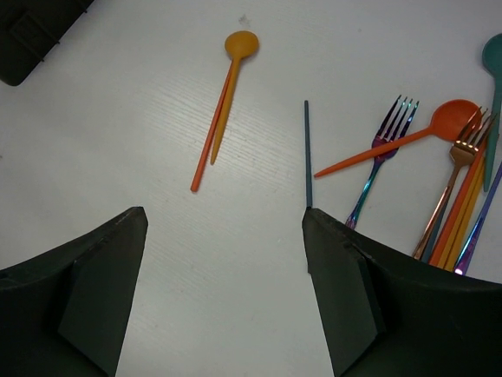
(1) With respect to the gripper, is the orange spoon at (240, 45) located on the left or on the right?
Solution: I'm going with right.
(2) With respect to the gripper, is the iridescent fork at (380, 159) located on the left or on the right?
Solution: I'm going with right.
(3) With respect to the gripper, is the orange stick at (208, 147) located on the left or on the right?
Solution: I'm going with left.
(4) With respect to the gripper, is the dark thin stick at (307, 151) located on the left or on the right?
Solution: I'm going with right.
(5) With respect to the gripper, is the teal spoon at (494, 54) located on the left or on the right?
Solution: I'm going with right.
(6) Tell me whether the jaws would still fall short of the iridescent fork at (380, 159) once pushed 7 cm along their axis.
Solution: Yep.
